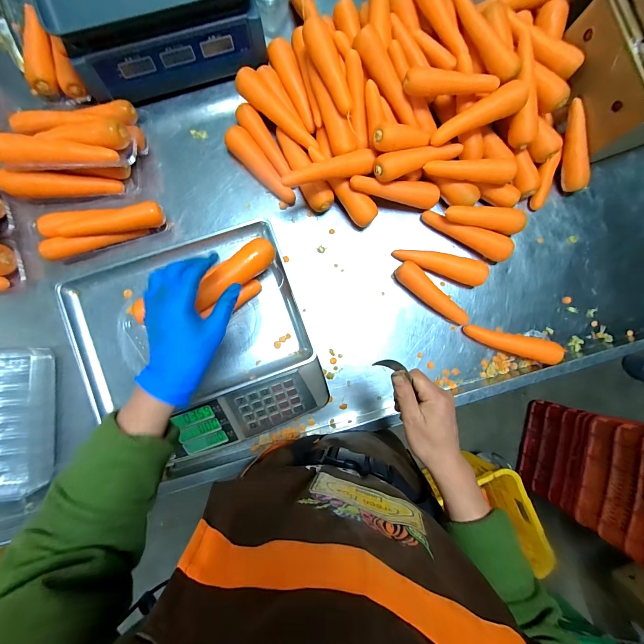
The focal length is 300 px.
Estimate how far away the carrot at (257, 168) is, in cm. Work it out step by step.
Edges: (227, 129), (291, 205)
True size ≈ 19.4 cm
Size in the image = √((291 − 227)² + (205 − 129)²) = 99 px
Depth = focal length × true size ÷ size in the image = 300 × 19.4 ÷ 99 = 58.8 cm
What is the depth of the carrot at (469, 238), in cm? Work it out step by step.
Edges: (421, 219), (513, 252)
True size ≈ 19.9 cm
Size in the image = √((513 − 421)² + (252 − 219)²) = 98 px
Depth = focal length × true size ÷ size in the image = 300 × 19.9 ÷ 98 = 60.9 cm
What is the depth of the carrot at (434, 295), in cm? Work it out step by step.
Edges: (398, 266), (467, 324)
True size ≈ 17.9 cm
Size in the image = √((467 − 398)² + (324 − 266)²) = 90 px
Depth = focal length × true size ÷ size in the image = 300 × 17.9 ÷ 90 = 59.7 cm
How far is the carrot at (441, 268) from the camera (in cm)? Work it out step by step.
Edges: (394, 250), (487, 279)
True size ≈ 19.6 cm
Size in the image = √((487 − 394)² + (279 − 250)²) = 97 px
Depth = focal length × true size ÷ size in the image = 300 × 19.6 ÷ 97 = 60.6 cm
